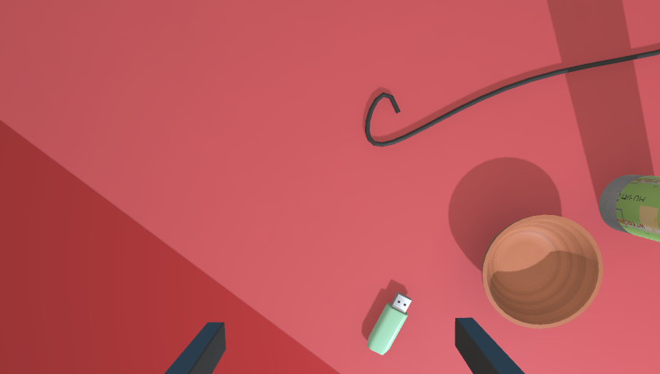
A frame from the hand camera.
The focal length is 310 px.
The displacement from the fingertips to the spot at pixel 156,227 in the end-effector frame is 0.147 metres left, 0.008 metres up and 0.139 metres forward.
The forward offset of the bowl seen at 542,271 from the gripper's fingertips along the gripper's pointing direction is 0.130 metres.
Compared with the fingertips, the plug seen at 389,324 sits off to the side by 0.042 metres right.
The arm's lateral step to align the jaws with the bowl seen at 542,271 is 0.160 metres right.
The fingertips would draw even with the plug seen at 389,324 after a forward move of 0.127 metres.
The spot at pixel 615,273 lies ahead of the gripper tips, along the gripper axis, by 0.133 metres.
